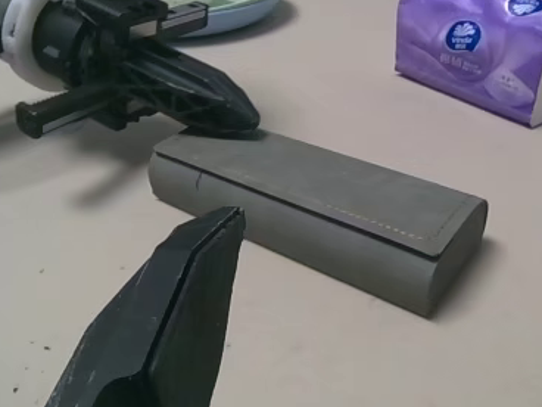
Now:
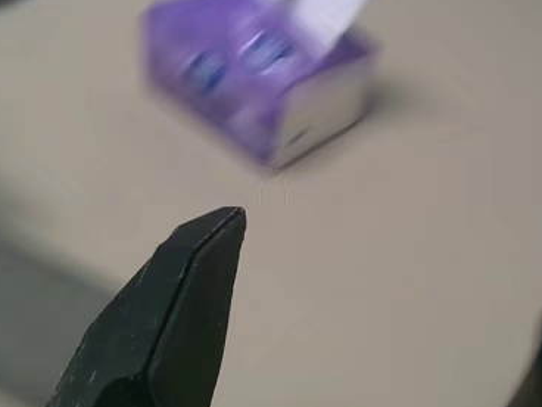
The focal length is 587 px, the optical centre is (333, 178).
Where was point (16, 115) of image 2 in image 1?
[290, 99]
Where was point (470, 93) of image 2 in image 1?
out of view
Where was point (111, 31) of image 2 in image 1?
[353, 46]
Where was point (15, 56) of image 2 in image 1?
[280, 64]
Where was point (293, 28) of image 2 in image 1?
out of view
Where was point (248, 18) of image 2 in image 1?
out of view
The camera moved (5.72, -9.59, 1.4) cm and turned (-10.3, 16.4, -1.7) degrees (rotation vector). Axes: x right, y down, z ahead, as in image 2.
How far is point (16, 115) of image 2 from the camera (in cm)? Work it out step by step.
Match in image 1: (290, 99)
Lens distortion: small
With the camera's turn undone = (290, 99) rotated by (10.3, -16.4, 1.7) degrees = (110, -26)
Shift in y = -26 - 115 = -141 px
Pixels from centre = -26 - 178 = -204 px
Depth = (focal length · move down - pixels from centre · move ahead) / shift = (587 · (-9.59) - (-204) · 1.4) / (-141) = (-5629.33 - (-285.6)) / (-141) = -5343.73 / (-141) = 37.9 cm
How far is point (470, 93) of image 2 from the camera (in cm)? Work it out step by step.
Match in image 1: out of view, so can't triangulate
Depth by eye ≈ 51.2 cm
